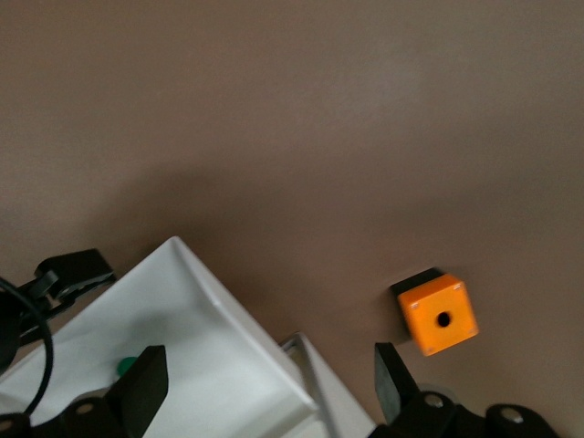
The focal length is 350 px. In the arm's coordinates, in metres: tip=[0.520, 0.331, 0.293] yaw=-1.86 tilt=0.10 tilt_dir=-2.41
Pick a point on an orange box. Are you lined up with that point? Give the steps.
Orange box: pixel (432, 298)
Going straight down, the gripper lands at: (263, 228)
Error right in the picture: about 0.203 m
Error up in the picture: about -0.082 m
Picture right, in the arm's axes = (cos(yaw), sin(yaw)) = (cos(-1.86), sin(-1.86)) = (-0.285, -0.958)
Picture up, in the arm's axes = (-sin(yaw), cos(yaw)) = (0.958, -0.285)
Move = error right * picture right + error up * picture up = 0.203 * (-0.285, -0.958) + (-0.082) * (0.958, -0.285) = (-0.136, -0.171) m
New position = tip + move = (0.520, 0.331) + (-0.136, -0.171) = (0.384, 0.160) m
Distance to move = sqrt((-0.136)^2 + (-0.171)^2) = 0.218 m
Lined up (within 0.02 m)? 0.218 >= 0.02, so no
